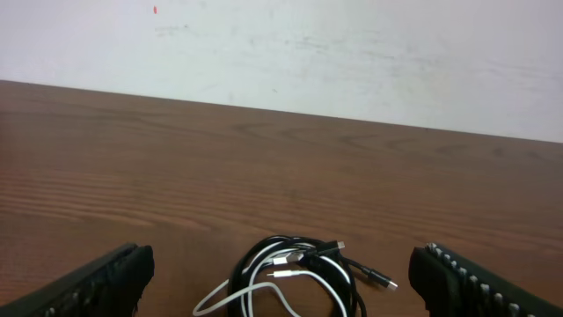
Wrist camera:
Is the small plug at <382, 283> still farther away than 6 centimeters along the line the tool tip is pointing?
yes

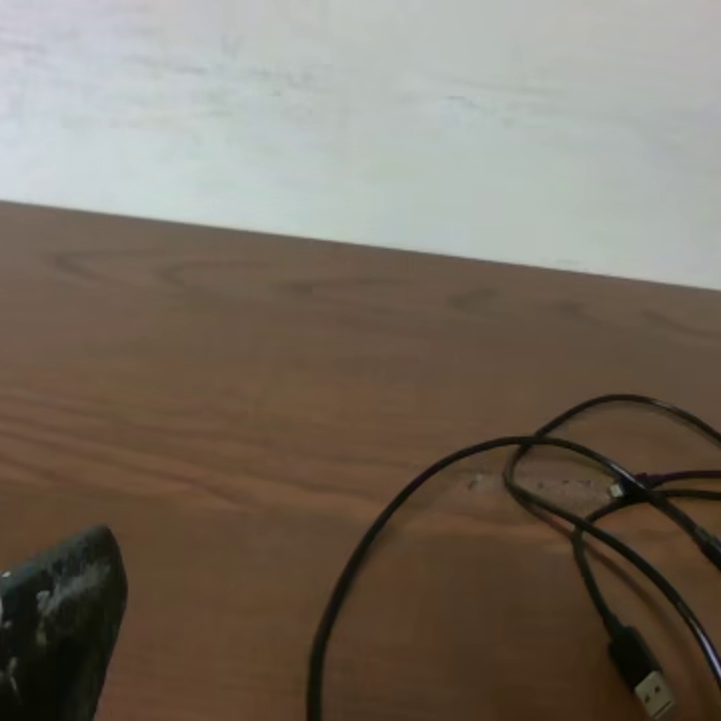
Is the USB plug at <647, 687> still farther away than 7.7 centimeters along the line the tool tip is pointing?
yes

